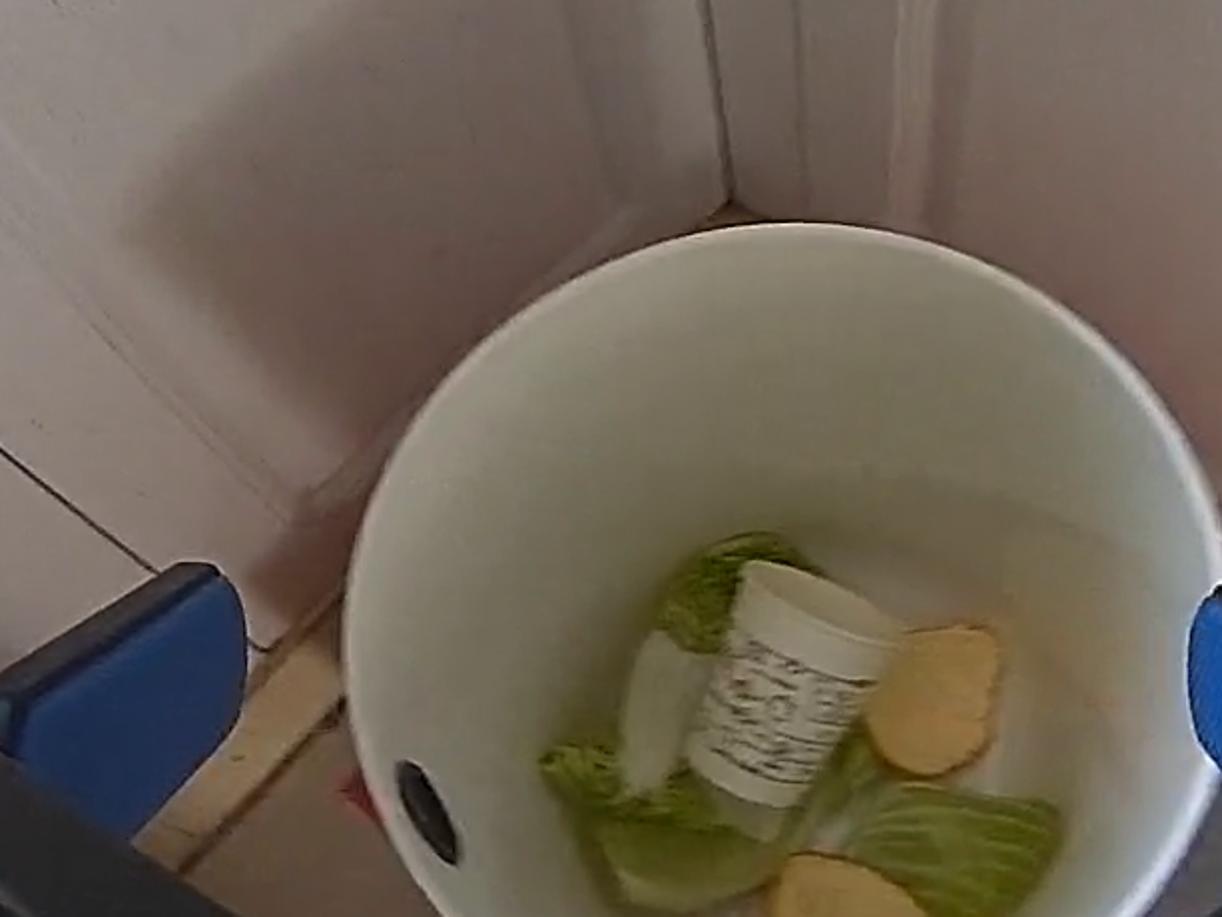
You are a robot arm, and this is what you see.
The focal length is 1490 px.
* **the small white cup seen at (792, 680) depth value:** 56 cm.
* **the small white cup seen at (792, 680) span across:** 6 cm.
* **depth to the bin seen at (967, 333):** 44 cm.
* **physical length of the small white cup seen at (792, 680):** 10 cm.
